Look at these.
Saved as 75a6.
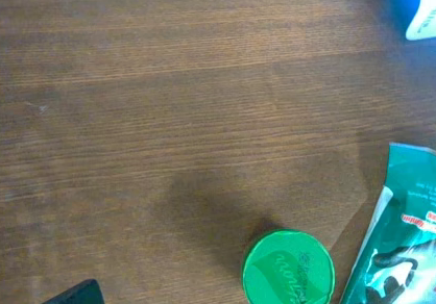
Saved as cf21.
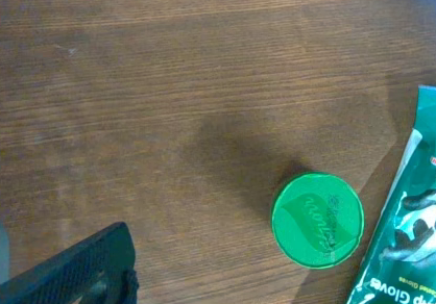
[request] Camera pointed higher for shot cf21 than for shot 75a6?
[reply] no
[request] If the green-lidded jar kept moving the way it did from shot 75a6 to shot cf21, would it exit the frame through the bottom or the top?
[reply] the top
